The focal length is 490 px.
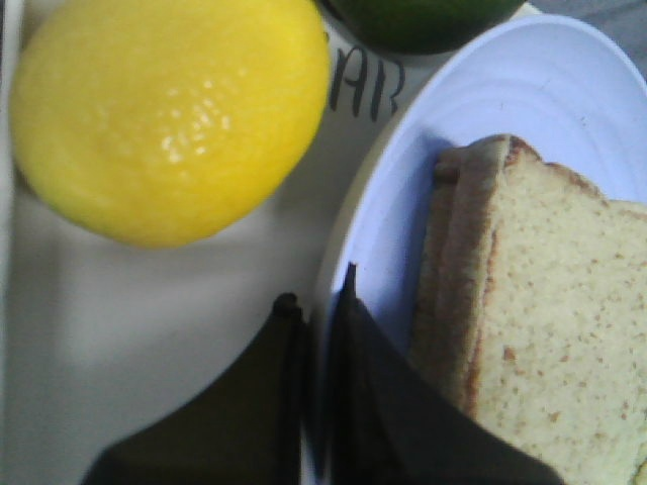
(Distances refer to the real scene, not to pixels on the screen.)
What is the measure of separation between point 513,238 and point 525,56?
0.069 meters

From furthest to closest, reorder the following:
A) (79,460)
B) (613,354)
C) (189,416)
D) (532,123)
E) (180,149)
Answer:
(532,123) > (613,354) > (79,460) > (180,149) > (189,416)

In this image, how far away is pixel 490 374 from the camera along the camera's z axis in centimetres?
13.8

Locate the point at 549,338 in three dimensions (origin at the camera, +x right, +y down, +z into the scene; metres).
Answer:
(0.069, 0.036, 0.153)

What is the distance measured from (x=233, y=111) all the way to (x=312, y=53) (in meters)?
0.027

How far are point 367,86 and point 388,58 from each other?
0.82 inches

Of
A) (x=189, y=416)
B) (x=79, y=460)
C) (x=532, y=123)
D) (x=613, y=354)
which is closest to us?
(x=189, y=416)

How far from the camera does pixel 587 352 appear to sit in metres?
0.164

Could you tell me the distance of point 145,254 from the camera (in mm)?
137

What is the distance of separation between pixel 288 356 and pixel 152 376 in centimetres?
6.0

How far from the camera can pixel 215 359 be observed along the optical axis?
0.146m

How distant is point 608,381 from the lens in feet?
0.557

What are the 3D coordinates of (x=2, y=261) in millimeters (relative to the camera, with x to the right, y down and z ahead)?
(-68, 9, 105)

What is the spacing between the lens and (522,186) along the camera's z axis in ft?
0.475

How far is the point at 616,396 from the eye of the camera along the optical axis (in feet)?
0.563

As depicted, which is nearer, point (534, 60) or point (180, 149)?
point (180, 149)

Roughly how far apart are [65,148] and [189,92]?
1.01 inches

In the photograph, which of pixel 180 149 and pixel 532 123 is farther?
pixel 532 123

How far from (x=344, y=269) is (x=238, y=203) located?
0.094 ft

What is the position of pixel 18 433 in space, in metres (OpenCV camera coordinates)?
(-0.069, 0.048, 0.112)

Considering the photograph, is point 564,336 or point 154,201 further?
point 564,336

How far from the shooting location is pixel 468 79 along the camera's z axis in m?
0.166

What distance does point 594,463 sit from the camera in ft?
0.534
